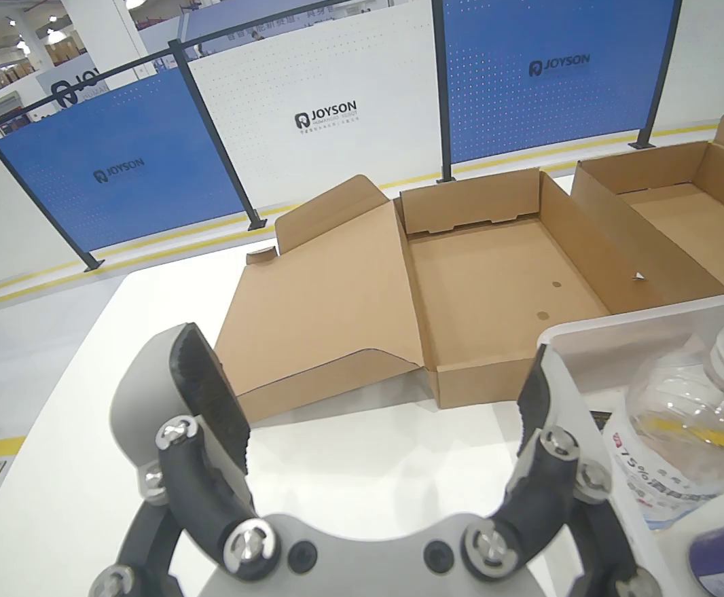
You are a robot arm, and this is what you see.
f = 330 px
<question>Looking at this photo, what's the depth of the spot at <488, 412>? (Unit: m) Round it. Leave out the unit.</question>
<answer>0.3</answer>
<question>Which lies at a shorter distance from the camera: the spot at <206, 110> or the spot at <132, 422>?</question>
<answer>spot at <132, 422></answer>
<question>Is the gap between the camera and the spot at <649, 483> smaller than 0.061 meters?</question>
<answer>no</answer>
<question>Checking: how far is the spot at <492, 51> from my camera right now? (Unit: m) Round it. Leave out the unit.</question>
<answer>2.0</answer>
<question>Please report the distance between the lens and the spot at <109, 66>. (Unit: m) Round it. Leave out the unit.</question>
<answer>2.5</answer>
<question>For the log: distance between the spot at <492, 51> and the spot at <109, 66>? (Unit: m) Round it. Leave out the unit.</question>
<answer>2.8</answer>
